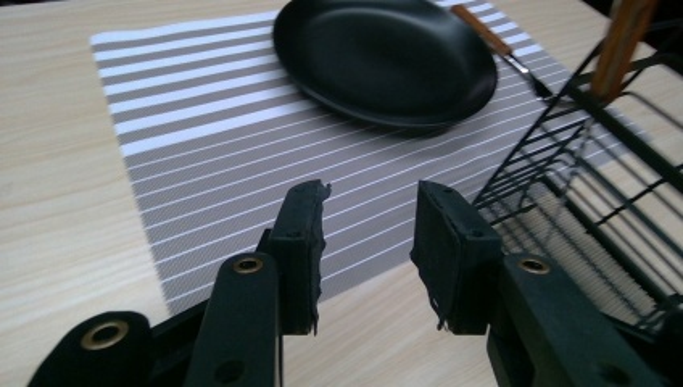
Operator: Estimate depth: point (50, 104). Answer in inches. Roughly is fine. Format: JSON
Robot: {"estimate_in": 10}
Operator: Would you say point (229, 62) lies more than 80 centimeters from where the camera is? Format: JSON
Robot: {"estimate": false}
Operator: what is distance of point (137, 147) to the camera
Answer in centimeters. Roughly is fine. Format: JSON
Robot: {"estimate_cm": 25}
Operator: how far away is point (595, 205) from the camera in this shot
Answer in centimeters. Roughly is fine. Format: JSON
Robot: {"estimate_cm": 28}
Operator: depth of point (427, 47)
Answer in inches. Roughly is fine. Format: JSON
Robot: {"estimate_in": 14}
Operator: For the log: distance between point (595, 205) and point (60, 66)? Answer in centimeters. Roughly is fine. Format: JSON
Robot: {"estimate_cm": 45}
